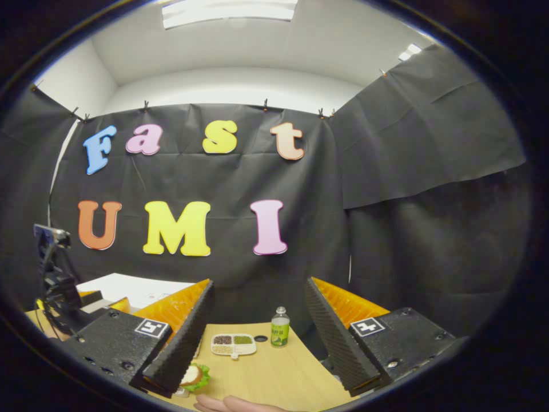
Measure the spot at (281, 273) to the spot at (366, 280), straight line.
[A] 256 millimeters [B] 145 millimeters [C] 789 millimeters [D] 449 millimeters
D
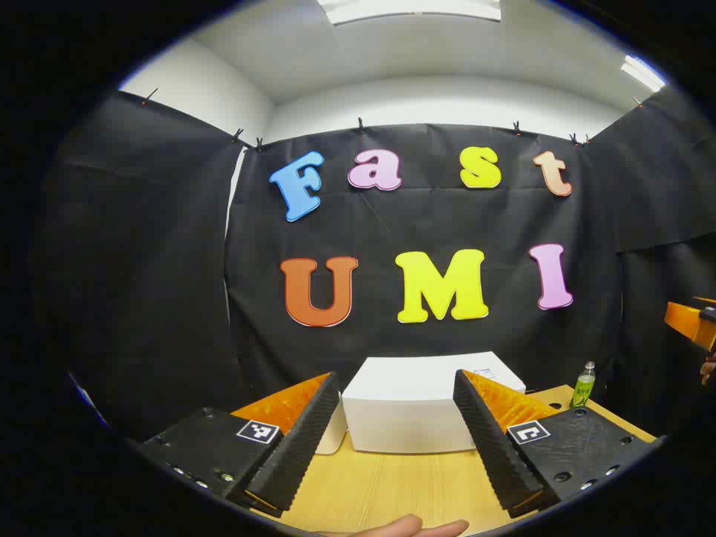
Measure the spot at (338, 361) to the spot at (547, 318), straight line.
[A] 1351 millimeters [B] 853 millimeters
B
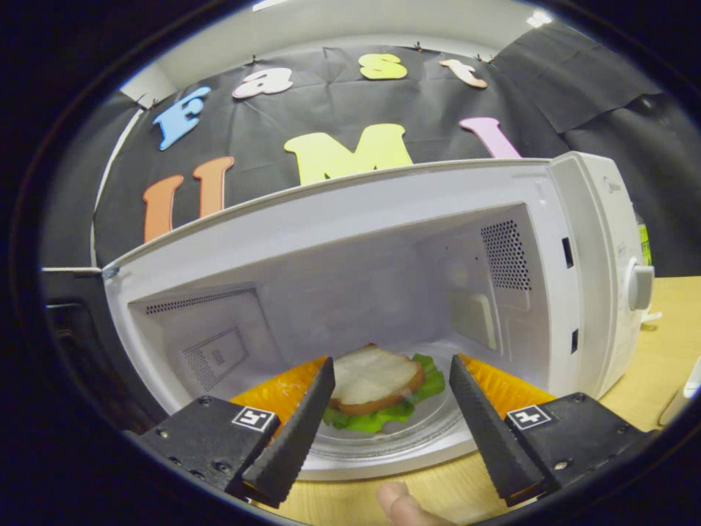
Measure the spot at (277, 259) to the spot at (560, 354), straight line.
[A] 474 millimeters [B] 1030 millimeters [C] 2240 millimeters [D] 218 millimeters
D
